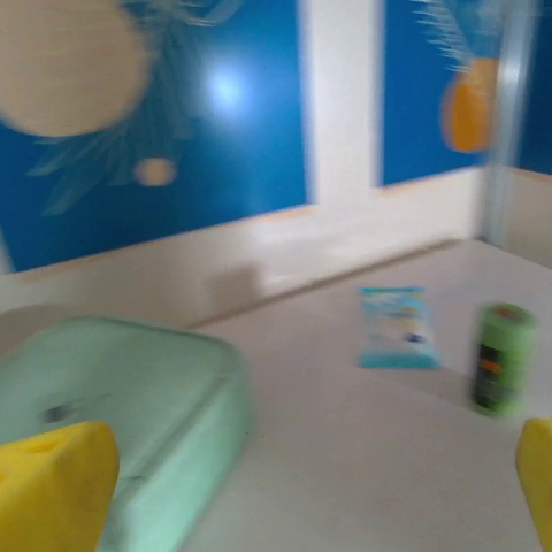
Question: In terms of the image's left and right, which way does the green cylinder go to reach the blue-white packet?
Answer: left

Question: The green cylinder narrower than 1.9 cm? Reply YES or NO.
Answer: NO.

